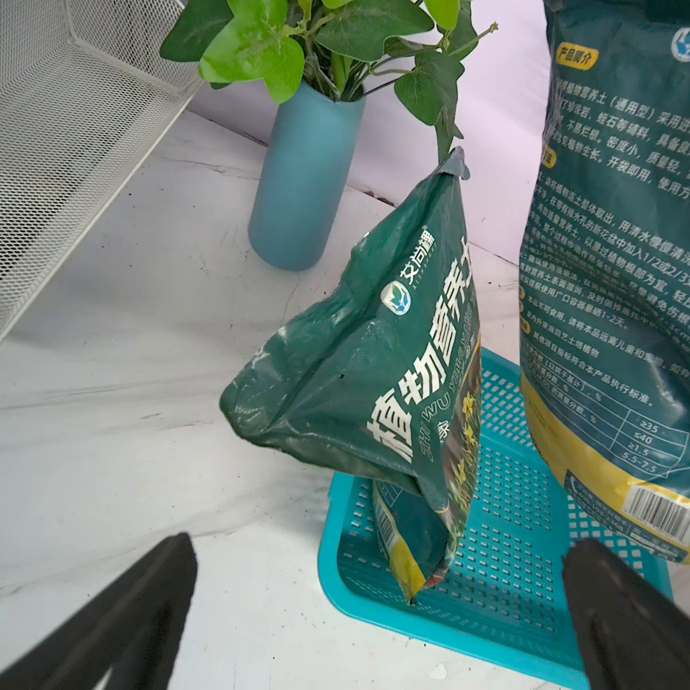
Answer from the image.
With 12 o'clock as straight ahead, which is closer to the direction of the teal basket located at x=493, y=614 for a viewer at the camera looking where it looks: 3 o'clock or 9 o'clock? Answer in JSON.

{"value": "3 o'clock"}

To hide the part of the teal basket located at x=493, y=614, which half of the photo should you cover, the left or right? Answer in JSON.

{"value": "right"}

